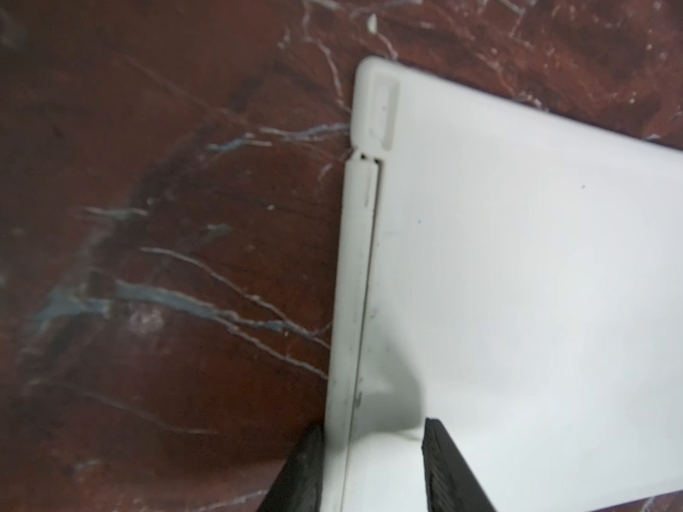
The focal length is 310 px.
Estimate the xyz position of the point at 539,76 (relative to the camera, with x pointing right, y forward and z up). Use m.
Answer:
(0.056, 0.081, 0.047)

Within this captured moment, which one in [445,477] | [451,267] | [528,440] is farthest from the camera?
[528,440]

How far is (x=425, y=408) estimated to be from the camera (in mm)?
101

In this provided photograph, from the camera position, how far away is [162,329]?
0.267ft

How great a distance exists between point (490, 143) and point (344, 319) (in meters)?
0.062

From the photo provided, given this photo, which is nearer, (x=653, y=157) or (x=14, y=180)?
(x=14, y=180)

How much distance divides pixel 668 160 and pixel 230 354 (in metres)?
0.152

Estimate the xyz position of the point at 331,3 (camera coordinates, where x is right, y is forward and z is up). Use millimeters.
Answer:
(-2, 70, 53)

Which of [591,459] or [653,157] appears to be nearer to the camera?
[653,157]

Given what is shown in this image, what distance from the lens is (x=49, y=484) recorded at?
87 mm

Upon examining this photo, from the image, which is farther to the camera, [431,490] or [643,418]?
[643,418]

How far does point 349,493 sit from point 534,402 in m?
0.073

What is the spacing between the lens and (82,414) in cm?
8.4

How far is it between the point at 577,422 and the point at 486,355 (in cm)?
5.7

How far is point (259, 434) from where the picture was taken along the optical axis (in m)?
0.094

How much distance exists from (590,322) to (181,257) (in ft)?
0.430

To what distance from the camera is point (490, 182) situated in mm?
84

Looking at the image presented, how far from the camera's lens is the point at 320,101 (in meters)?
0.074

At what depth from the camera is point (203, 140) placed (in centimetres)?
7.3

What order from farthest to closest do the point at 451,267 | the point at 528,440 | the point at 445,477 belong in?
the point at 528,440 → the point at 451,267 → the point at 445,477

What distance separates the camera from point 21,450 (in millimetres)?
83

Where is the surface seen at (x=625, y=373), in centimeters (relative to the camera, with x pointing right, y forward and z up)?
(11.3, 11.0, -4.4)
